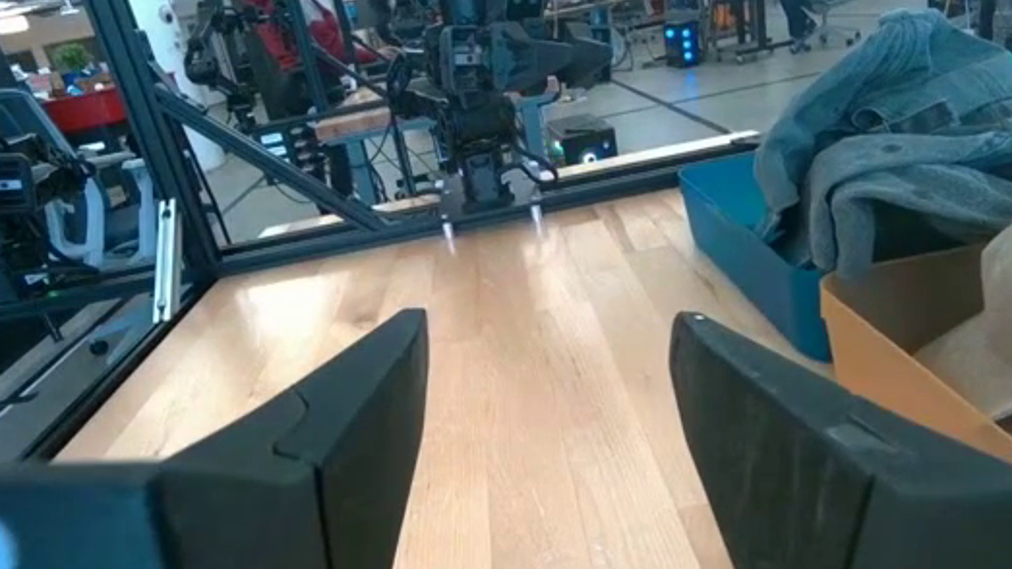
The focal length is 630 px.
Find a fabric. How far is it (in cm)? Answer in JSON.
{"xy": [920, 142], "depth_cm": 33.0}
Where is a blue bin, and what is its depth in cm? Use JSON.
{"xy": [753, 258], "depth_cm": 43.7}
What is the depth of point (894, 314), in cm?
36.1
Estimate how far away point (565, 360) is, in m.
0.45
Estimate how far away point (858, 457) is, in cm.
6.2
